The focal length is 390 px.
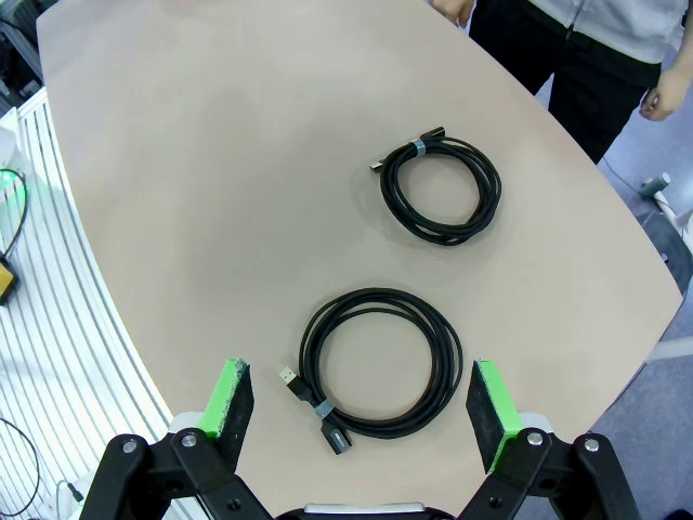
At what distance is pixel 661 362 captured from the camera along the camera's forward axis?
123.4 cm

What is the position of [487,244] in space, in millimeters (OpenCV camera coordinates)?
(153, -27, 415)

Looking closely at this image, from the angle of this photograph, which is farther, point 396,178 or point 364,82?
point 364,82

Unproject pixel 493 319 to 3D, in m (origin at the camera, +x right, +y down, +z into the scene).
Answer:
(0.152, 0.053, 0.393)

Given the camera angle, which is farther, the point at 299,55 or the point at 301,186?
the point at 299,55

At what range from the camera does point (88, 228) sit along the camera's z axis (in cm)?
41.0

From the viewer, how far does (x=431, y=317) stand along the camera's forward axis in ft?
1.253

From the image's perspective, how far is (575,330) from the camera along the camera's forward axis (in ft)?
1.284

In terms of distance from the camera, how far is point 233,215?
41.7cm

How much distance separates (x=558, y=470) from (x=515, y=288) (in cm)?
34.0

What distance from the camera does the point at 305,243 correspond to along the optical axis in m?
0.410

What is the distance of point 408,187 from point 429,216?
0.040m

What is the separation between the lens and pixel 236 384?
128 millimetres

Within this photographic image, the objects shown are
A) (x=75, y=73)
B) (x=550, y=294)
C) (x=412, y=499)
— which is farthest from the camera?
(x=75, y=73)

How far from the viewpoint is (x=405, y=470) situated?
350mm

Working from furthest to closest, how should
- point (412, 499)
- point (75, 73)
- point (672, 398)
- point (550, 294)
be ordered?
point (672, 398)
point (75, 73)
point (550, 294)
point (412, 499)

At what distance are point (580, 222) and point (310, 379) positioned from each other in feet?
1.209

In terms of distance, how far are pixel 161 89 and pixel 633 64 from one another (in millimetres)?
733

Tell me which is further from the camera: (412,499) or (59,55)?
(59,55)

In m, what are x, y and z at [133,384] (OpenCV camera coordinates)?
(-0.318, 0.170, 0.503)

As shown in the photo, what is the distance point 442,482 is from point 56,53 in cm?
89.6

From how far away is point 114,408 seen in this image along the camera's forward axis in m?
0.491

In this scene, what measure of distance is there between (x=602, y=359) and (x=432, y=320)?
21.9cm
